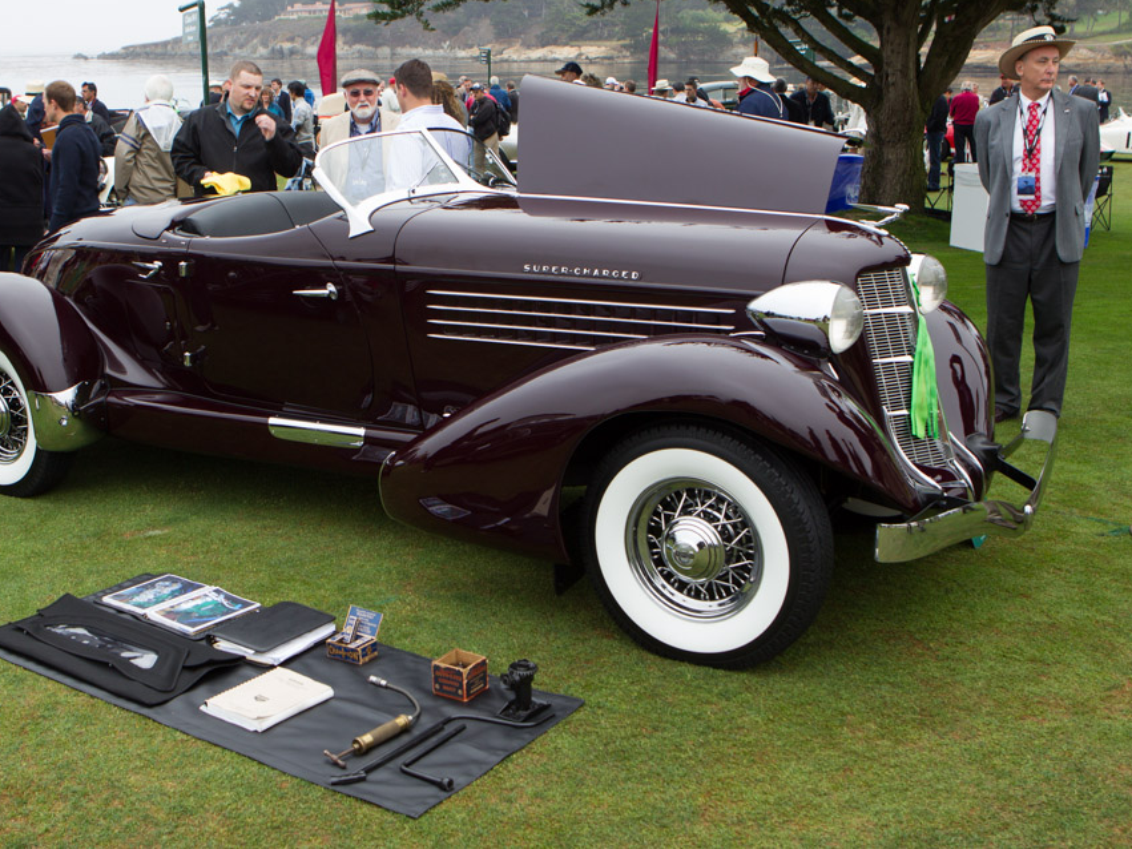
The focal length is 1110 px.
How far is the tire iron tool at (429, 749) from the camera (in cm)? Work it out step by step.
Opposite edges: (458, 723), (444, 791)
True span parallel to the image plane ≈ 18.3 cm
Span in the image = √((458 − 444)² + (791 − 723)²) = 69 px
Distance from the camera = focal length × true span ÷ span in the image = 1110 × 18.3 ÷ 69 = 294.4 cm
